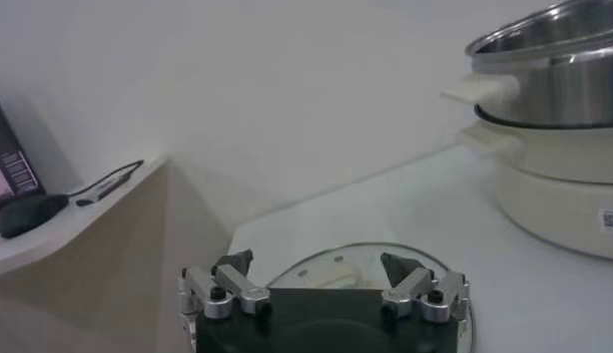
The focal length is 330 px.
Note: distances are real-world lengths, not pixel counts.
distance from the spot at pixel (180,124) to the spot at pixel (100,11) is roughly 240 mm
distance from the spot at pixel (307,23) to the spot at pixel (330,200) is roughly 339 mm
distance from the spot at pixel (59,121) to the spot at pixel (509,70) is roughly 778 mm
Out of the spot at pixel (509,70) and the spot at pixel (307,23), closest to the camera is the spot at pixel (509,70).
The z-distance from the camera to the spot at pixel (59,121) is 661 mm.
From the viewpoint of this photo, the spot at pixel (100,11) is 591 mm away.
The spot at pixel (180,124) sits 665 mm from the camera.
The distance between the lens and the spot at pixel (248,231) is 683 mm.
